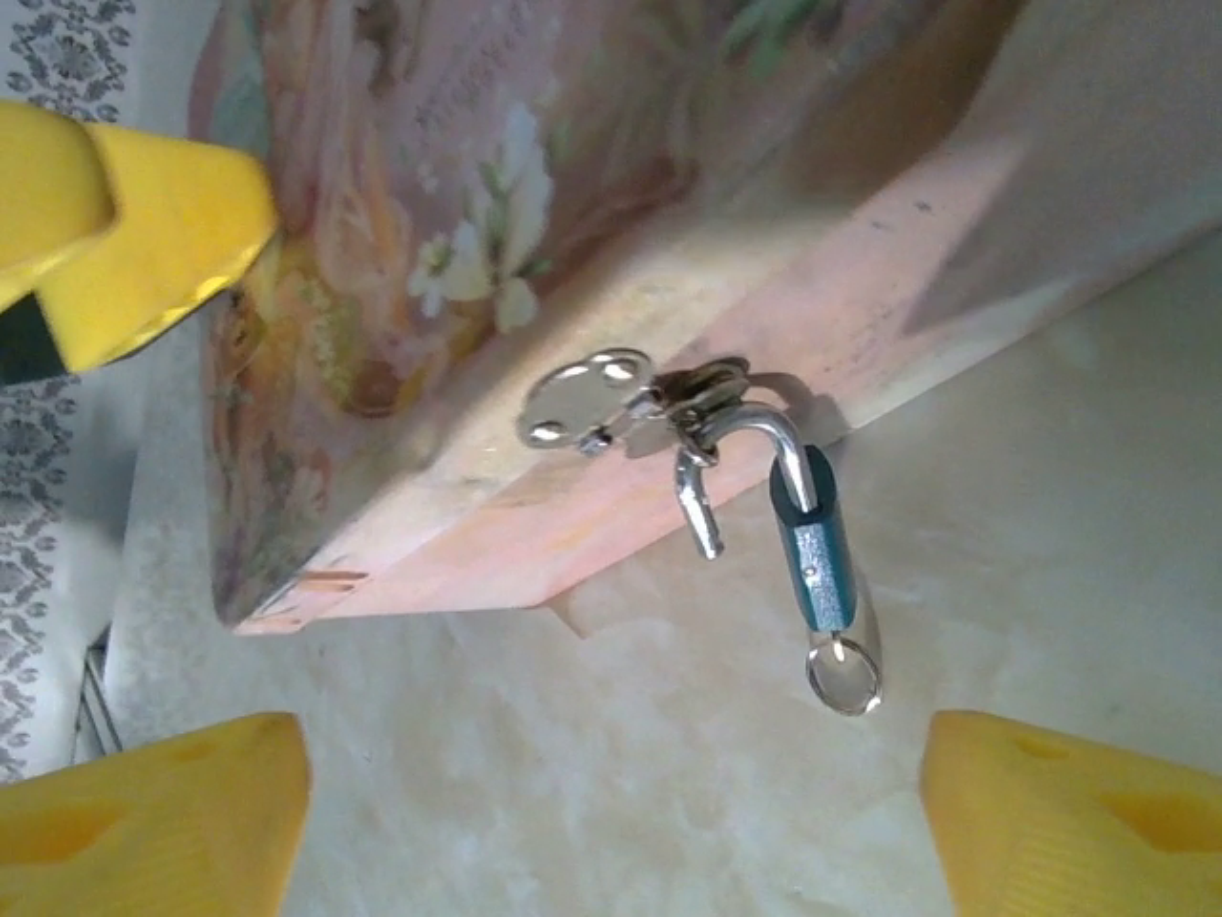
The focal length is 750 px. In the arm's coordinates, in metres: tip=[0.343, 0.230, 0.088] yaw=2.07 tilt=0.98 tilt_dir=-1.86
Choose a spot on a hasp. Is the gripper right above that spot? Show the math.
Hasp: at (621, 398)
Spot straight below the gripper: (893, 696)
Offset right in the picture ≈ 0.001 m
Offset up in the picture ≈ 0.045 m
Picture right, in the arm's axes = (cos(yaw), sin(yaw)) = (cos(2.07), sin(2.07)) = (-0.479, 0.878)
Picture up, in the arm's axes = (-sin(yaw), cos(yaw)) = (-0.878, -0.479)
Move = offset right × picture right + offset up × picture up = 0.001 × (-0.479, 0.878) + 0.045 × (-0.878, -0.479) = (-0.040, -0.021) m
Goal = tip + move = (0.343, 0.230) + (-0.040, -0.021) = (0.303, 0.209) m
Distance to move = √((-0.040)² + (-0.021)²) = 0.045 m
Lined up (within 0.02 m)? 0.045 ≥ 0.02, so no
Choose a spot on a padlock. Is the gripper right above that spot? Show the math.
Padlock: at (818, 560)
Spot straight below the gripper: (893, 696)
Offset right in the picture ≈ 0.004 m
Offset up in the picture ≈ 0.025 m
Picture right, in the arm's axes = (cos(yaw), sin(yaw)) = (cos(2.07), sin(2.07)) = (-0.479, 0.878)
Picture up, in the arm's axes = (-sin(yaw), cos(yaw)) = (-0.878, -0.479)
Move = offset right × picture right + offset up × picture up = 0.004 × (-0.479, 0.878) + 0.025 × (-0.878, -0.479) = (-0.024, -0.008) m
Goal = tip + move = (0.343, 0.230) + (-0.024, -0.008) = (0.319, 0.222) m
Distance to move = √((-0.024)² + (-0.008)²) = 0.025 m
Lined up (within 0.02 m)? 0.025 ≥ 0.02, so no
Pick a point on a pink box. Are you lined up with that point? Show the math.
Pink box: at (573, 170)
Spot straight below the gripper: (893, 696)
Offset right in the picture ≈ 0.006 m (measured in the arm's xy plane; from this camera angle, the point appears left of the landing spot)
Offset up in the picture ≈ 0.071 m
Picture right, in the arm's axes = (cos(yaw), sin(yaw)) = (cos(2.07), sin(2.07)) = (-0.479, 0.878)
Picture up, in the arm's axes = (-sin(yaw), cos(yaw)) = (-0.878, -0.479)
Move = offset right × picture right + offset up × picture up = 0.006 × (-0.479, 0.878) + 0.071 × (-0.878, -0.479) = (-0.065, -0.029) m
Goal = tip + move = (0.343, 0.230) + (-0.065, -0.029) = (0.278, 0.201) m
Distance to move = √((-0.065)² + (-0.029)²) = 0.071 m
Lined up (within 0.02 m)? 0.071 ≥ 0.02, so no
